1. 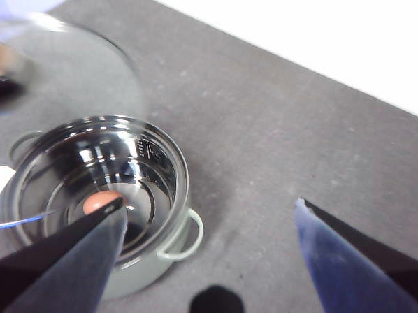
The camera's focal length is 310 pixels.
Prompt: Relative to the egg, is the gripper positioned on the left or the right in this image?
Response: Right.

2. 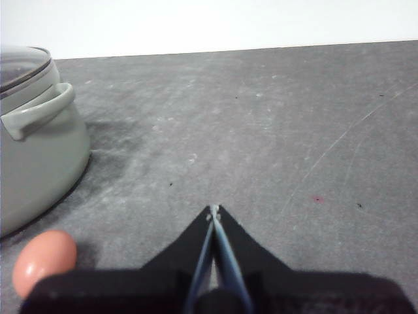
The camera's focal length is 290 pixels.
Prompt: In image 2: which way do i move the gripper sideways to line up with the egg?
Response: Left.

